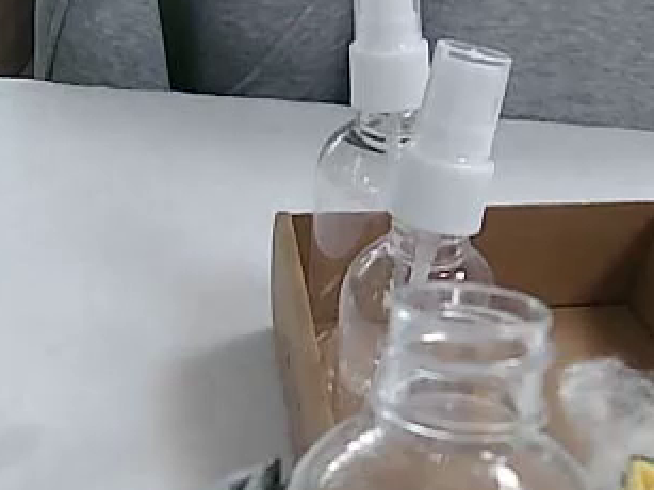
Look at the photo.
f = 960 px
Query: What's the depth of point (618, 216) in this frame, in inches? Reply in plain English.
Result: From where the picture was taken, point (618, 216) is about 14 inches away.
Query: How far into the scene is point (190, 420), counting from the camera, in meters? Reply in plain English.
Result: In camera coordinates, point (190, 420) has a depth of 0.32 meters.
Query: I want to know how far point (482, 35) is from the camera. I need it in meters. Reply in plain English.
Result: Point (482, 35) is at a depth of 0.47 meters.
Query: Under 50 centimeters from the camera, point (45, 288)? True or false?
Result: True
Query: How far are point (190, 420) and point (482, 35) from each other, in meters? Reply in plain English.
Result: Point (482, 35) lies at a distance from point (190, 420) of about 0.25 meters.
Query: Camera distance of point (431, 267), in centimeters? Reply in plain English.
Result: Relative to the camera, point (431, 267) sits at a depth of 23 centimeters.
